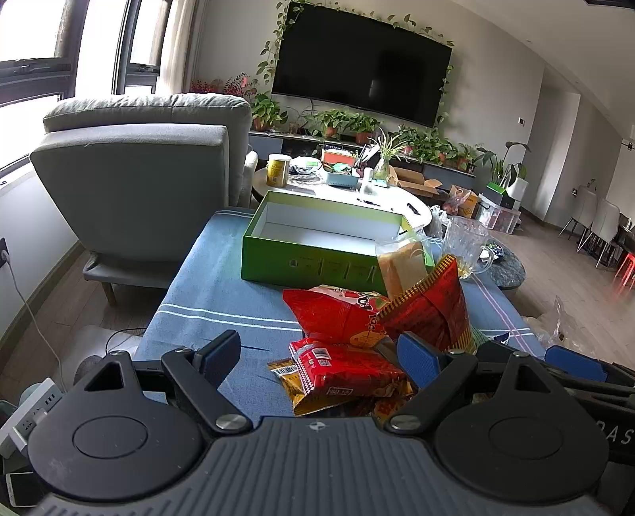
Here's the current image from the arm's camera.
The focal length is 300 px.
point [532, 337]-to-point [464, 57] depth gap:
180 cm
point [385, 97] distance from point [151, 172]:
247 cm
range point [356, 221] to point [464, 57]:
296 cm
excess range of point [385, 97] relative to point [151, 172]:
182 cm
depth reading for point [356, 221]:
58 cm
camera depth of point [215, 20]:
179 cm
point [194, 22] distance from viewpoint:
163 cm
